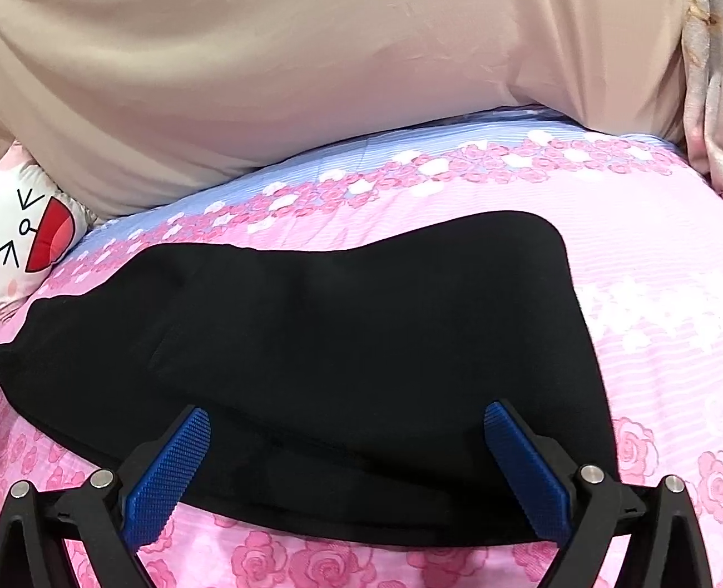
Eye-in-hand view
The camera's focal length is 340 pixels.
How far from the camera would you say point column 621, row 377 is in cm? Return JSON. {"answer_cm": 13.9}
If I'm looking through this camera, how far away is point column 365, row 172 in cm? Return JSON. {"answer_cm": 42.7}
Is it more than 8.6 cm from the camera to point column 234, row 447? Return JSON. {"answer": true}
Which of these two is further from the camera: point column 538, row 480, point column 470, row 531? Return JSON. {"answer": "point column 470, row 531"}
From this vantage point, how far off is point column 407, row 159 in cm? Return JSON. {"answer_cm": 42.3}
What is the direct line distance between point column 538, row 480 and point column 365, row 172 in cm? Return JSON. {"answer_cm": 41.3}
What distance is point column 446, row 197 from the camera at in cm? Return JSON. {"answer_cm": 32.4}
